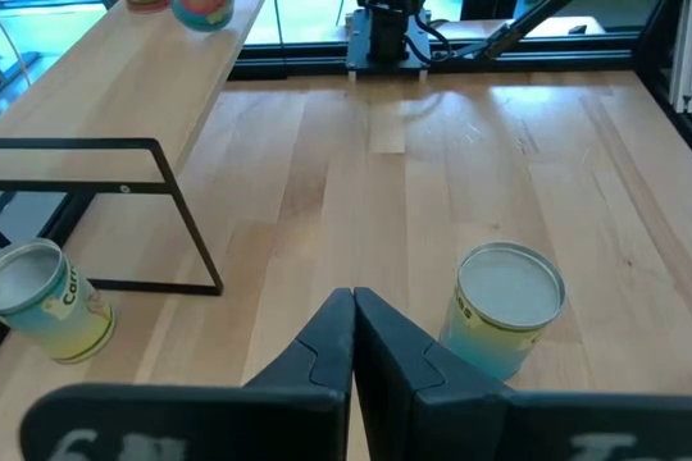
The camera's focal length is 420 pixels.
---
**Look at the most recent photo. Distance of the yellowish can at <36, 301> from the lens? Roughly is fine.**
Its depth is about 31 cm.

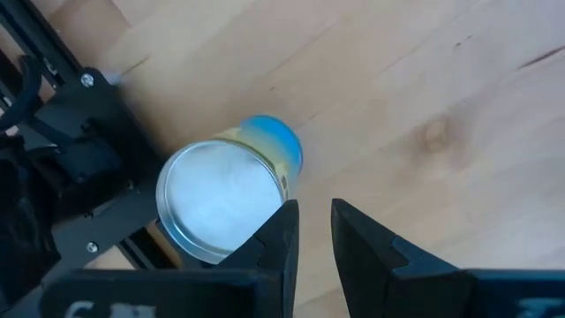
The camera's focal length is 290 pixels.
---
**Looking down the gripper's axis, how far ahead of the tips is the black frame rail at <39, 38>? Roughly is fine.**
15 cm.

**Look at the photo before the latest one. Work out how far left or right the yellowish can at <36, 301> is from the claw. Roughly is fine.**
Close to 22 cm left.

